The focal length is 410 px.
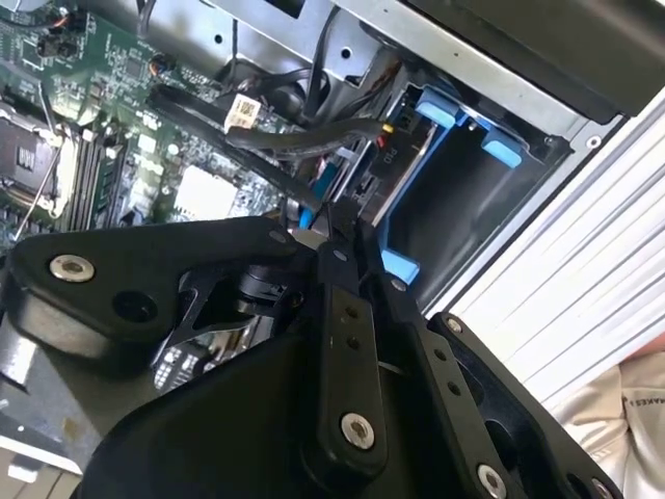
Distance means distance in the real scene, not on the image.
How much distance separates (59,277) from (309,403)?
46mm

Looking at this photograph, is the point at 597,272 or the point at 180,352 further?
the point at 180,352

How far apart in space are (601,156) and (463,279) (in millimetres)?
210

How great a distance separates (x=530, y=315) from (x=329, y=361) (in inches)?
15.36

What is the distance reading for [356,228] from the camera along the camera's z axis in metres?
0.15

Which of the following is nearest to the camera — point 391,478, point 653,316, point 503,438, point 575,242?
point 391,478

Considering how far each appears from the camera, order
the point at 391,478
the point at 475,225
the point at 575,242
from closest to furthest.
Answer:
the point at 391,478
the point at 475,225
the point at 575,242

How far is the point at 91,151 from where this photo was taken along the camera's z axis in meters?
0.34

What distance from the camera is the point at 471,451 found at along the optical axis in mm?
68

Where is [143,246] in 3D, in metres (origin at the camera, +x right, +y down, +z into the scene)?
(-0.038, 0.000, 0.082)

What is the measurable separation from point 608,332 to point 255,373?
44.7cm

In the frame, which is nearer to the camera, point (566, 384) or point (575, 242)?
point (575, 242)

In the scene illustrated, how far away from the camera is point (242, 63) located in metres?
0.30

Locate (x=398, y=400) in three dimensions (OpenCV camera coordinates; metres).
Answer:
(0.014, 0.031, 0.084)

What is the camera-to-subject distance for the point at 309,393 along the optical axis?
71mm

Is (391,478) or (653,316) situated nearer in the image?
(391,478)

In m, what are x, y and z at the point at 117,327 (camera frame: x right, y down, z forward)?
(-0.034, 0.013, 0.065)

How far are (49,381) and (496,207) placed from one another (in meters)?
0.19

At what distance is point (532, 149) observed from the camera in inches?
6.66

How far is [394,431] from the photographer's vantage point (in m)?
0.07

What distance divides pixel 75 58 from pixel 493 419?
360 millimetres

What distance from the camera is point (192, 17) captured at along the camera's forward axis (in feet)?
0.96

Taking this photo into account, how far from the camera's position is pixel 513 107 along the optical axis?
147 mm
